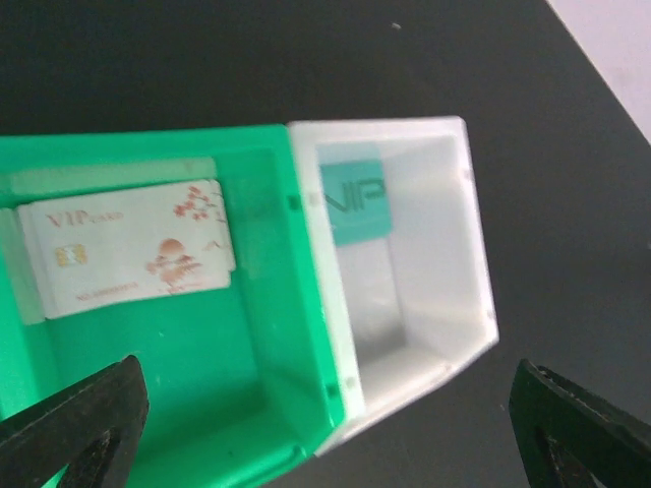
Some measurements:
Depth ordering question: pixel 457,294 in front of pixel 52,418 relative to the camera? Reply YES or NO.
NO
how far away is pixel 510,31 from the camera in this shot
No need to be exact. Reply in plain English.
Maybe 0.40 m.
What distance is pixel 428,305 from the camera at? No need to be exact. Reply in plain English.
Around 0.28 m.
From the camera's viewpoint, is pixel 459,323 closer in than pixel 261,247? Reply YES or NO.
NO
Depth reading at pixel 296,360? No need to be exact. Reply in plain English.
Pixel 296,360 sits about 0.20 m away.
